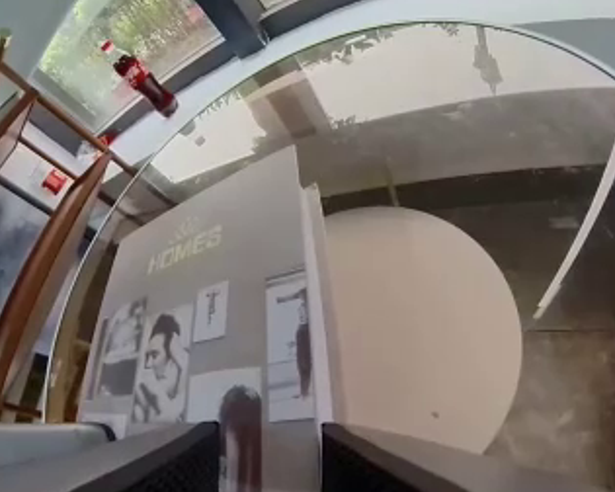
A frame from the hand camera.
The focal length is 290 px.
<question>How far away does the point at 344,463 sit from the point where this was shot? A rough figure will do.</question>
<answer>8 centimeters</answer>
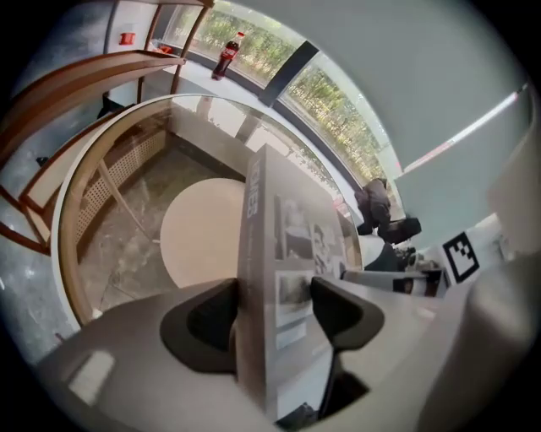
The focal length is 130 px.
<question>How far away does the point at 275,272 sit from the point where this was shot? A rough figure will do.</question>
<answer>8 centimeters</answer>
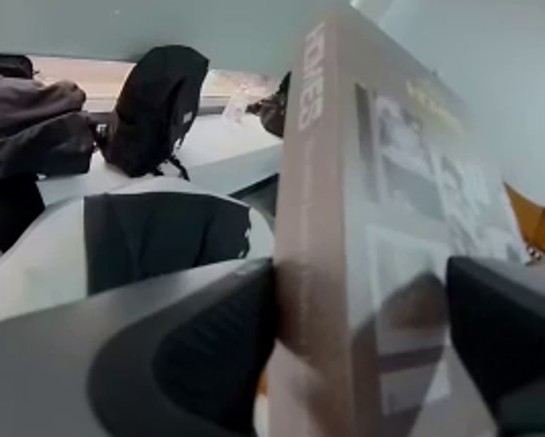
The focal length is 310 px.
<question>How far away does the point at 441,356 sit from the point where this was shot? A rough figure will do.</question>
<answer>10 centimeters</answer>
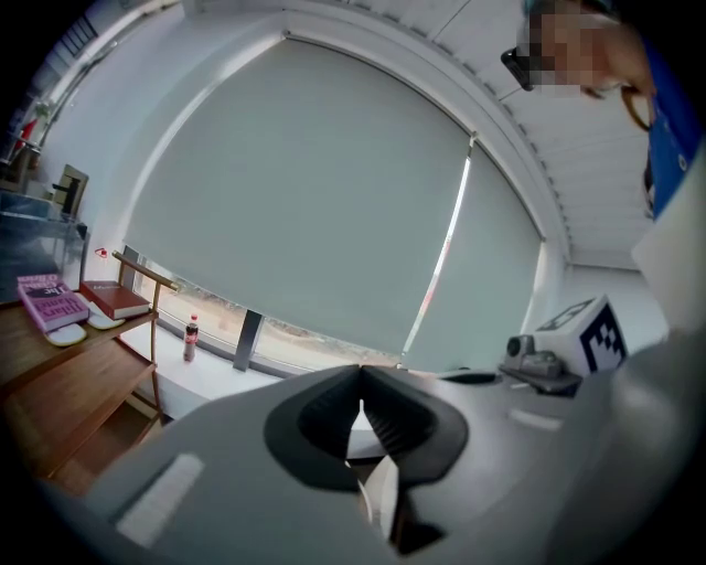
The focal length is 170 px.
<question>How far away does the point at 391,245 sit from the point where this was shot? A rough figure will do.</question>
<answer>84 centimeters</answer>
